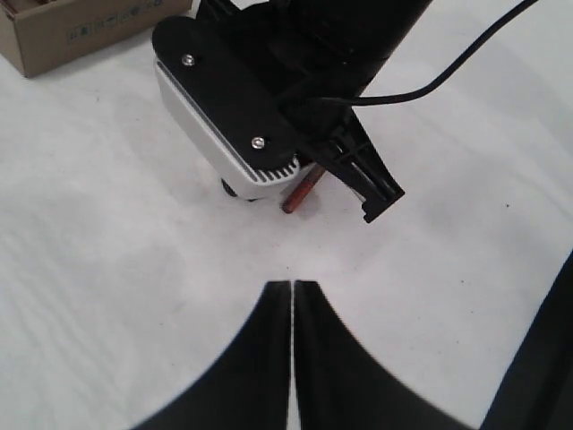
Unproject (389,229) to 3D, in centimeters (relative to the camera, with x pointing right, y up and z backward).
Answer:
(7.9, -2.6, -33.9)

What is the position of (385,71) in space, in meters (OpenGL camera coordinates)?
(0.095, 0.121, -0.431)

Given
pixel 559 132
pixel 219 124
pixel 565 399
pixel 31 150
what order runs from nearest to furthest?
pixel 219 124 → pixel 31 150 → pixel 565 399 → pixel 559 132

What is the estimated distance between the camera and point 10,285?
236 millimetres

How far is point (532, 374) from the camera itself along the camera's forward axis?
318 mm

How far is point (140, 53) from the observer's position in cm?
33.9

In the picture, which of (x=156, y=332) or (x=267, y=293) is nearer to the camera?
(x=267, y=293)

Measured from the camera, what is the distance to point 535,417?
0.988ft

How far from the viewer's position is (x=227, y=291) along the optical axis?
0.273 metres

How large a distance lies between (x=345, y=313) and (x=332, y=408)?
23.6cm

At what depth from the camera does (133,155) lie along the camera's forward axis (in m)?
0.296

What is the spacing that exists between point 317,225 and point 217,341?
0.108 meters

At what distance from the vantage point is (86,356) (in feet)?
0.760

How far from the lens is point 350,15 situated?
0.183 meters

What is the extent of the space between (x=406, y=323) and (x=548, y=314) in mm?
131

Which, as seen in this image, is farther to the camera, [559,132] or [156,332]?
[559,132]

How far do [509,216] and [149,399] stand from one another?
323mm

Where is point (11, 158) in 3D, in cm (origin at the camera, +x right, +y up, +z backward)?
(-16.6, 2.3, -26.8)

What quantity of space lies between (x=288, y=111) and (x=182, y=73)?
4.9 centimetres

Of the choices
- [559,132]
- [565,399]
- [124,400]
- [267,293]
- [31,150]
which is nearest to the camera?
[267,293]

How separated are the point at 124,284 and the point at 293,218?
119mm

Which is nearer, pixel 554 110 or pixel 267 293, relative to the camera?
pixel 267 293

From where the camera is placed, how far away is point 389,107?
0.408 metres
